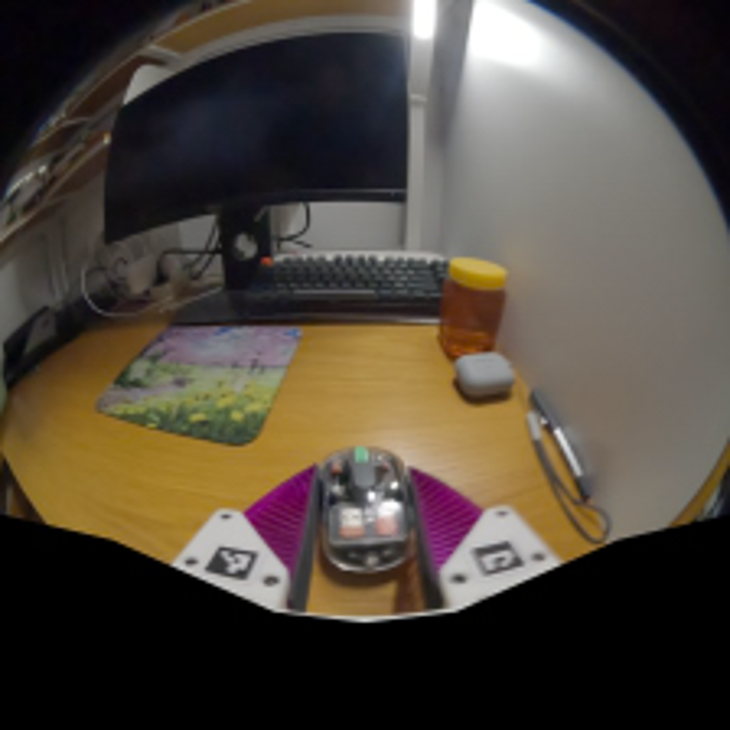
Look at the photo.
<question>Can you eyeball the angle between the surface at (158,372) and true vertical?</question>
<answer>90°</answer>
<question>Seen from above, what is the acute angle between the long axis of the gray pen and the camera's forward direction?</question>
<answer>4°</answer>
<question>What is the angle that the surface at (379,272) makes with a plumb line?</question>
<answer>76°</answer>
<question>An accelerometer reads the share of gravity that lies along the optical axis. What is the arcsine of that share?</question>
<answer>35°</answer>
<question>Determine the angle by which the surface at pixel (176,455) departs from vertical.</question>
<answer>90°</answer>
